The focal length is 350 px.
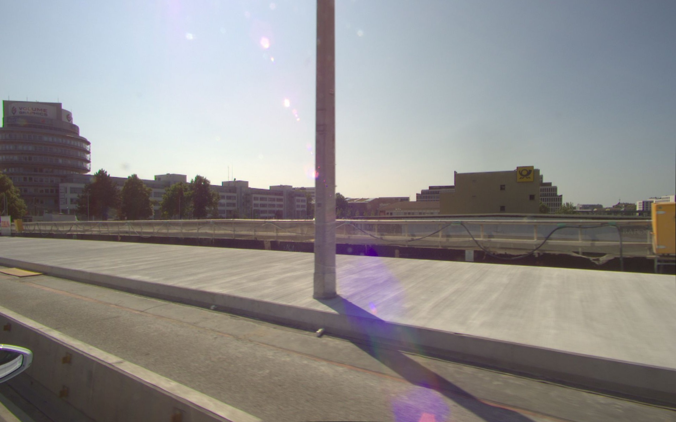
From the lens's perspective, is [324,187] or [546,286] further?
[546,286]

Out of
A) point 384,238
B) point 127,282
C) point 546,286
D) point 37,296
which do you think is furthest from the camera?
point 384,238

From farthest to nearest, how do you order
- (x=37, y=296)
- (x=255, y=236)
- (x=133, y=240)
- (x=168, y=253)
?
(x=133, y=240)
(x=255, y=236)
(x=168, y=253)
(x=37, y=296)

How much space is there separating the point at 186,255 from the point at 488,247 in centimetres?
949

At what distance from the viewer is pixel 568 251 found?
8.44 meters

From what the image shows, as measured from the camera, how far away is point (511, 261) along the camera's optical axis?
909cm

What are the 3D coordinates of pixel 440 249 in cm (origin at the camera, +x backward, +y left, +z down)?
(-1011, -298, 90)

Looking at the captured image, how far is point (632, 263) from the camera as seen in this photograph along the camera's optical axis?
25.6ft

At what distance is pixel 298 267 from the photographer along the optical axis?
8878mm

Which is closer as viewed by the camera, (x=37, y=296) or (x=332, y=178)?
(x=332, y=178)

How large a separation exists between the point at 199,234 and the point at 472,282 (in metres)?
13.2

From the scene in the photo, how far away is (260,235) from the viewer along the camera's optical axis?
550 inches

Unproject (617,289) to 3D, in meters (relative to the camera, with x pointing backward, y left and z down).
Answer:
(-5.98, -4.82, 1.20)

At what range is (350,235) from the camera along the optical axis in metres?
11.7

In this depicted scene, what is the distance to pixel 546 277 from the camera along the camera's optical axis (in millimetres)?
6977

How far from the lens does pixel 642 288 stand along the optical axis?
19.3ft

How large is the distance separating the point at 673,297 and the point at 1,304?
11.3m

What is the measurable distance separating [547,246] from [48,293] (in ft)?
37.1

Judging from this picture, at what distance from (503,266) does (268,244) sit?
865cm

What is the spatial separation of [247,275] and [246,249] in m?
5.41

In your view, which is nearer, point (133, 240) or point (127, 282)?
point (127, 282)

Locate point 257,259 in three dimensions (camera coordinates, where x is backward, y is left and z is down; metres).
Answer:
(-10.48, 2.46, 1.22)

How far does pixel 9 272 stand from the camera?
10.5 meters
